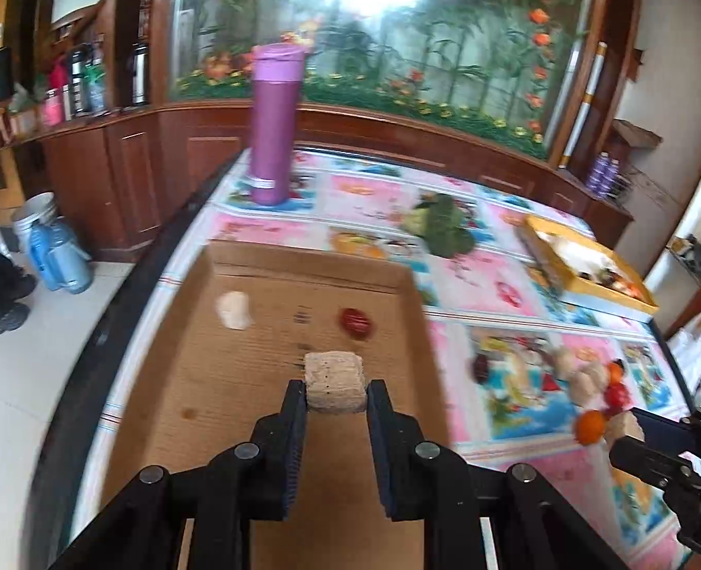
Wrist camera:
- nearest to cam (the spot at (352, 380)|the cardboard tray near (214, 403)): spot at (352, 380)
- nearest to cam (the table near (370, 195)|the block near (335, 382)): block
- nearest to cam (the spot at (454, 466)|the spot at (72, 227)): spot at (454, 466)
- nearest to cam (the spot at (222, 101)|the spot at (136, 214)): spot at (222, 101)
